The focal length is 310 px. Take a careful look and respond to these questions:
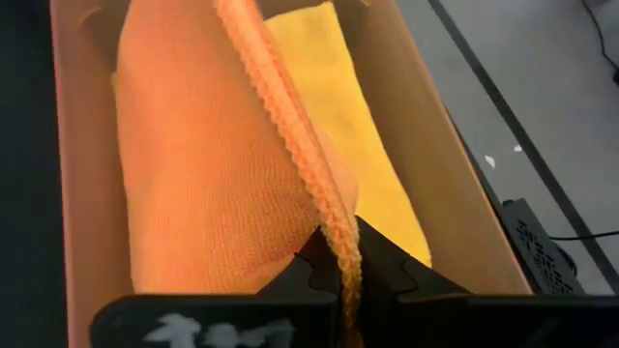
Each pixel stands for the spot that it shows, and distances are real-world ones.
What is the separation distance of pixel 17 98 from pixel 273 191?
0.170 m

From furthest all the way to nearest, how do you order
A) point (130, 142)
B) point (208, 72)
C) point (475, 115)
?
point (475, 115) > point (130, 142) > point (208, 72)

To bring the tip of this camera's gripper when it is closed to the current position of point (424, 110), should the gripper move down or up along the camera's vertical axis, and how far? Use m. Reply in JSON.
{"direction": "up", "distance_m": 0.054}

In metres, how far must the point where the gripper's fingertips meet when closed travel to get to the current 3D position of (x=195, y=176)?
0.075

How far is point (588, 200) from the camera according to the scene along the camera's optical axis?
1379 mm

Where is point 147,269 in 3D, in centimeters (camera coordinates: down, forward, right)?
(4.4, 14.7, -7.8)

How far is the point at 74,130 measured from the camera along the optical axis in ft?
0.486

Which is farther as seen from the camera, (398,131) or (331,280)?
(398,131)

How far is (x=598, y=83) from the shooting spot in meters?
1.618

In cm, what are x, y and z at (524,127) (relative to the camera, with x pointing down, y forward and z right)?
(-22.1, 142.0, 97.5)

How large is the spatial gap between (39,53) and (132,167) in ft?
0.328

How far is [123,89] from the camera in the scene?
0.575 feet

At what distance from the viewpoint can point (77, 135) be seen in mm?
149

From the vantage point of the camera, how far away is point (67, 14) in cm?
16.6

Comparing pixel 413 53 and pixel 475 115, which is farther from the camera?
pixel 475 115

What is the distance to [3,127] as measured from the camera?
172 mm

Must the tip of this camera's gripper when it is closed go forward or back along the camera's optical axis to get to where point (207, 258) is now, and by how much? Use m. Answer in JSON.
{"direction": "forward", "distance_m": 0.025}

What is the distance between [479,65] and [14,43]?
5.486 feet

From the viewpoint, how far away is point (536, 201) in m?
1.315

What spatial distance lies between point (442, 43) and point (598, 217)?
1.035 meters

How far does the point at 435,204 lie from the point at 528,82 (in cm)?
172.9

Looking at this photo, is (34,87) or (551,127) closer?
(34,87)

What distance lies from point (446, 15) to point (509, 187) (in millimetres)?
877

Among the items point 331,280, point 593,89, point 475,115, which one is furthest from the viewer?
point 593,89

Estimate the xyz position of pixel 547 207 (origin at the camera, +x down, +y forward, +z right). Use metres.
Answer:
(0.136, 1.318, 1.005)

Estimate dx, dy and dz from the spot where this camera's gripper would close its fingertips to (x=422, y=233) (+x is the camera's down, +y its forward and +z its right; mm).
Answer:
(16, 77, 55)

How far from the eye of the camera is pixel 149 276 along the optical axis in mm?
145
